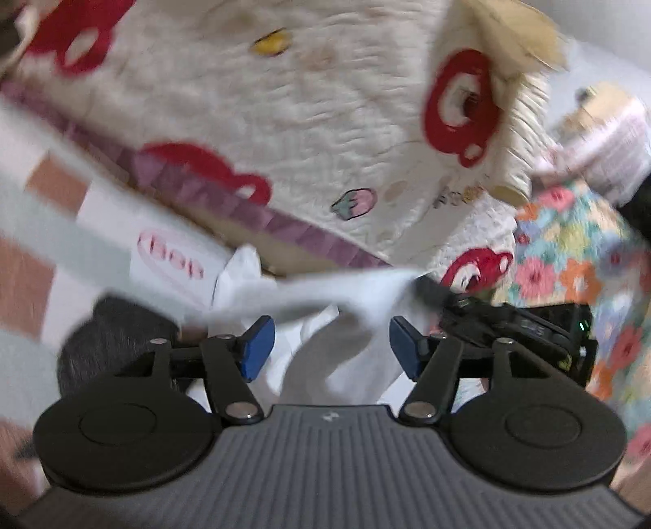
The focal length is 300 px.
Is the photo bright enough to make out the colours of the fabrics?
Yes, the scene is lit well enough to make out the fabric colours.

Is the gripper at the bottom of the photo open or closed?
The gripper is open, with a gap between its two blue-tipped fingers.

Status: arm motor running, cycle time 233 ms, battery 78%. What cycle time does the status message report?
The status message reports a cycle time of 233 ms.

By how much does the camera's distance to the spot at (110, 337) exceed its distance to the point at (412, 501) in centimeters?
That's about 14.2 centimeters.

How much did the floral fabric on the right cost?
The photo can't tell us what the floral fabric cost.

